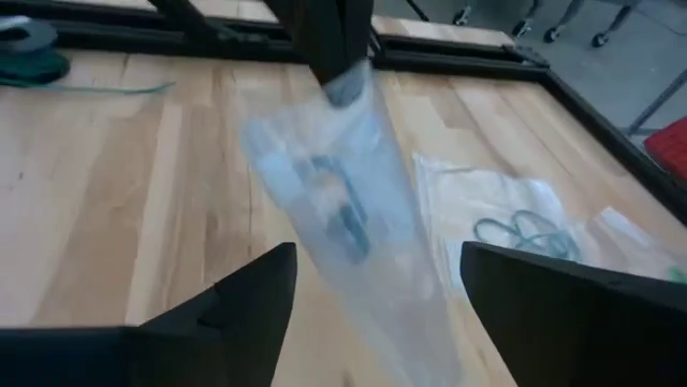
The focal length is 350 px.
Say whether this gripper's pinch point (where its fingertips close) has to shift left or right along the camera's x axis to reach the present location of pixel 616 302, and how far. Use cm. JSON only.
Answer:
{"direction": "right", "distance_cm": 3.8}

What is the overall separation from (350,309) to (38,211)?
230 millimetres

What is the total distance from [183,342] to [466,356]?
233 mm

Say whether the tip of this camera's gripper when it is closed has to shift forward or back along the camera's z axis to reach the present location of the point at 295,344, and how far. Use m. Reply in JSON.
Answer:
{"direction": "forward", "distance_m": 0.108}

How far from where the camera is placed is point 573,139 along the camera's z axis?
458mm

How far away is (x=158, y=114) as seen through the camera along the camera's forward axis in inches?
13.11

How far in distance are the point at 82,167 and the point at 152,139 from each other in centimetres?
5.8

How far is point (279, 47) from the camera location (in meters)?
0.429

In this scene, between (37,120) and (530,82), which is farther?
(530,82)

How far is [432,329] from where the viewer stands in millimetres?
242

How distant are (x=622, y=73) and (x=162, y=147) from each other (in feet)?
11.397

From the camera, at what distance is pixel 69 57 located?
365 millimetres

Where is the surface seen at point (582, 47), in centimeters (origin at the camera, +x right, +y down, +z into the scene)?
(201.9, -126.2, 295.4)

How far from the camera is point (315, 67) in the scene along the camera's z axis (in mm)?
139

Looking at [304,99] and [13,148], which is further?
[304,99]

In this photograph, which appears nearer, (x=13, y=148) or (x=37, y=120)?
(x=13, y=148)

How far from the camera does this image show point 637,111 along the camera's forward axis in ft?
7.496

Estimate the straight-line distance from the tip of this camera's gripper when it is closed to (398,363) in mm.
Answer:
145

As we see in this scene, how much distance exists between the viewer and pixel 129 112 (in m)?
0.328

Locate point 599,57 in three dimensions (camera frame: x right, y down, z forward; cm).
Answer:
(210.5, -114.7, 287.1)

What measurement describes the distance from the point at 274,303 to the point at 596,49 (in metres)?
3.831

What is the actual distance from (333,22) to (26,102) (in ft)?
1.104

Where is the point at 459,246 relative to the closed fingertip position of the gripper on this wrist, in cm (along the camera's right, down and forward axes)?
(8.6, 2.5, 18.7)

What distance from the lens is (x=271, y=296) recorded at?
7.9 cm

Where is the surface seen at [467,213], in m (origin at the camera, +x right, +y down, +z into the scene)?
(0.113, 0.016, 0.325)

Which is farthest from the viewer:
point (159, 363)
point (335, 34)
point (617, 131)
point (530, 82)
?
point (530, 82)

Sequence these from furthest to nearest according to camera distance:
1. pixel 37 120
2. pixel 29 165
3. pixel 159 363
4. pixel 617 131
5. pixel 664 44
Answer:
1. pixel 664 44
2. pixel 617 131
3. pixel 37 120
4. pixel 29 165
5. pixel 159 363
